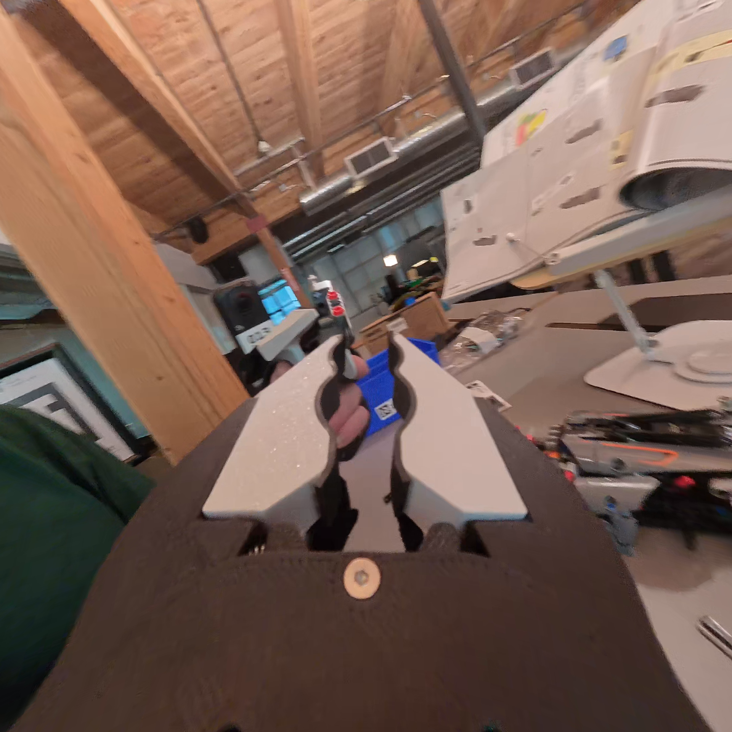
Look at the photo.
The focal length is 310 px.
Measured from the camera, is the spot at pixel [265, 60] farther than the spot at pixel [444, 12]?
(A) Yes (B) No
(B)

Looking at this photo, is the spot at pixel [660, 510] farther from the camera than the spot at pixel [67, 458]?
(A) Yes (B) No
(B)

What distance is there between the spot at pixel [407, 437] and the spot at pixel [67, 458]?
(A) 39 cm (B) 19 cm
(A)

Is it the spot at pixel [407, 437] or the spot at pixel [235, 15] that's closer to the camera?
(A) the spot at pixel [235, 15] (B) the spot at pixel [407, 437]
(B)

